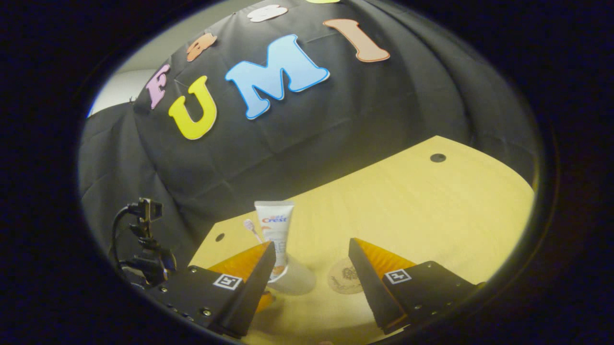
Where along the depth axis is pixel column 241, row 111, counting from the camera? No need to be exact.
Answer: Approximately 20 inches.
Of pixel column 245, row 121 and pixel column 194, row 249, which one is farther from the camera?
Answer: Pixel column 194, row 249.
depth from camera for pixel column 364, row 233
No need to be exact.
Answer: Approximately 12 inches.
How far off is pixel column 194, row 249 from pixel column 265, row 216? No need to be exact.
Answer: Approximately 35 inches.
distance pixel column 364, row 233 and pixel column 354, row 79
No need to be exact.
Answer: Approximately 22 inches.
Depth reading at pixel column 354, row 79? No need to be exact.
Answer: Approximately 17 inches.
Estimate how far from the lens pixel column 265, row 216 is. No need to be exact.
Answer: Approximately 7 inches.
